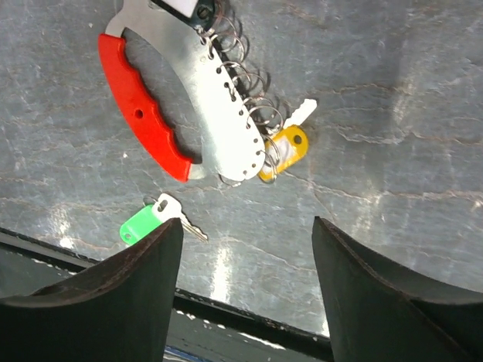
Question: Coming at the green tag at (x=144, y=222) from the side opposite the yellow tag at (x=290, y=139): is that the left or right in the camera image?
Answer: left

Question: Tearing strips off a print of this image starting at its bottom, which of the yellow tag at (x=290, y=139) or the green tag at (x=144, y=222) is torn away first?
Answer: the green tag

Question: Slicing the image top to bottom at a point between the green tag at (x=144, y=222) and the yellow tag at (x=290, y=139), would the yellow tag at (x=290, y=139) be in the left or right half?
Answer: right

